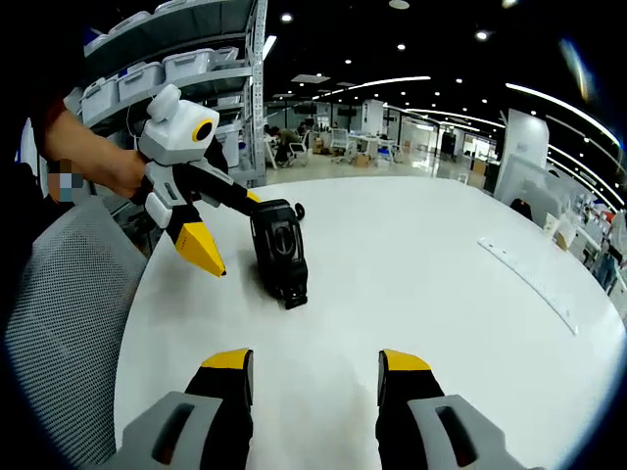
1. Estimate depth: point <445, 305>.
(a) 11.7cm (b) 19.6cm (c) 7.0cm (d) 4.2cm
b
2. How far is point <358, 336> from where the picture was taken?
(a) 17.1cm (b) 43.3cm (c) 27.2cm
a
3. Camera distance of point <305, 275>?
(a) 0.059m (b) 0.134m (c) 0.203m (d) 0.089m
c
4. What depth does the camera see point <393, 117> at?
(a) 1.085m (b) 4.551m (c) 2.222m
b
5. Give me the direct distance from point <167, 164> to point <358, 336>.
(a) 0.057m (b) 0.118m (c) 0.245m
c
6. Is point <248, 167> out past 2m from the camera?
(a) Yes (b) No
b
